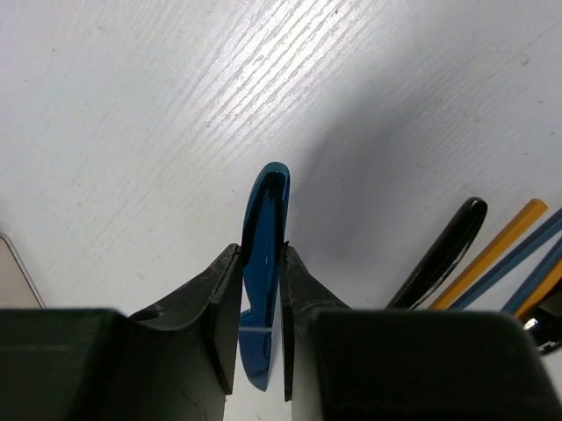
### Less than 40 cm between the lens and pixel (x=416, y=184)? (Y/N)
Y

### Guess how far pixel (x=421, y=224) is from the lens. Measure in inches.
About 7.7 in

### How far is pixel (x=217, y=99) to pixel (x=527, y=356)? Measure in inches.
About 7.2 in

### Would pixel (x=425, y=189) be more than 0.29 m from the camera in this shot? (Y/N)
N

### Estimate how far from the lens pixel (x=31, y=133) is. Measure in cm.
About 21.5 cm

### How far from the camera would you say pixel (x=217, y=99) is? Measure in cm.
About 18.9 cm

